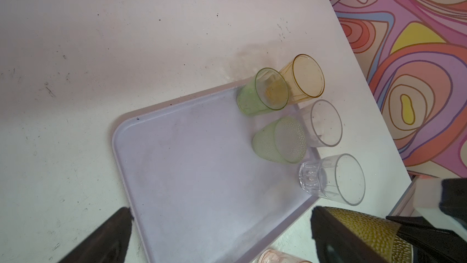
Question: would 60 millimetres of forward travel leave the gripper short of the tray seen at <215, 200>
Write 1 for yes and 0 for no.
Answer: 1

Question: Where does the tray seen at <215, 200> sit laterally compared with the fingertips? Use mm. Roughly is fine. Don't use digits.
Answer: Left: seven millimetres.

